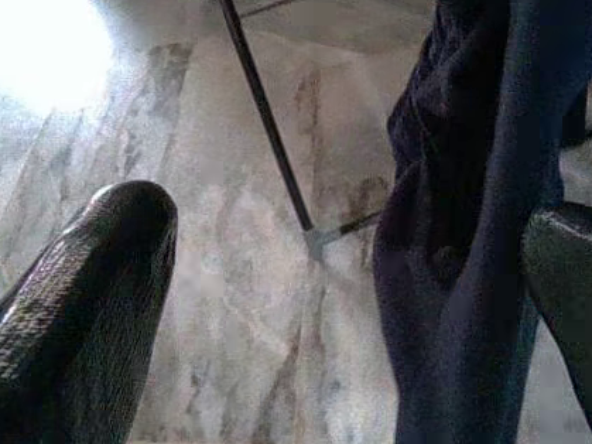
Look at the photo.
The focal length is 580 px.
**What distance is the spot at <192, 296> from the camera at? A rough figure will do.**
912 mm

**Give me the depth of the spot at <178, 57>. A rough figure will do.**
1217 mm

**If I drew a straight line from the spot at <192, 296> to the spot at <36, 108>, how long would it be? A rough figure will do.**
597 mm

